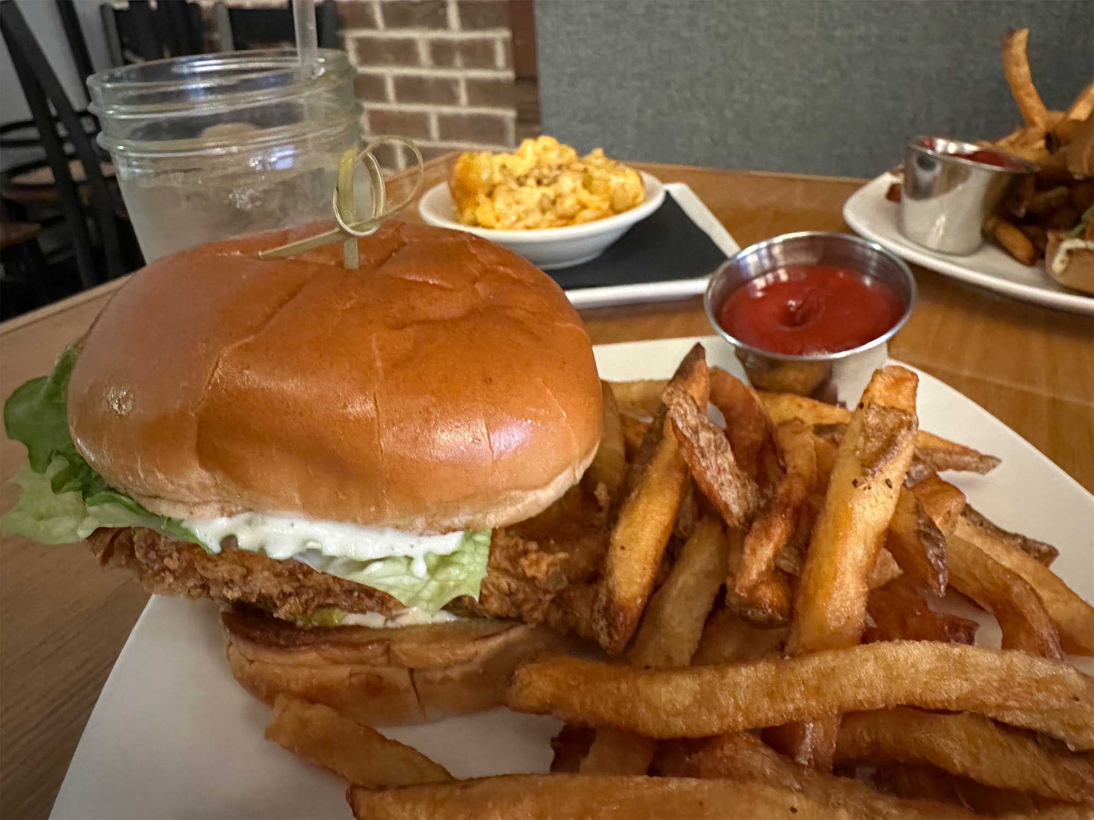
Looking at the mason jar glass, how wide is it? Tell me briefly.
The mason jar glass has a width of 3.4 in.
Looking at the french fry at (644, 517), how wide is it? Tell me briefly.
The french fry at (644, 517) has a width of 0.5 in.
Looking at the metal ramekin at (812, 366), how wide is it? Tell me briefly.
The metal ramekin at (812, 366) has a width of 2.4 in.
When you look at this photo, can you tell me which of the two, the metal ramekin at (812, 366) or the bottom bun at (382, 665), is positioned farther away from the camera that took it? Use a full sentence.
Seen from the camera, of the metal ramekin at (812, 366) and the bottom bun at (382, 665) the further one is the metal ramekin.
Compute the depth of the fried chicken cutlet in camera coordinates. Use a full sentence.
The scene depth at the fried chicken cutlet is 9.5 in.
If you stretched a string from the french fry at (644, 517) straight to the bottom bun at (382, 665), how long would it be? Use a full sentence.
The actual distance between the french fry at (644, 517) and the bottom bun at (382, 665) is close to 3.1 in.
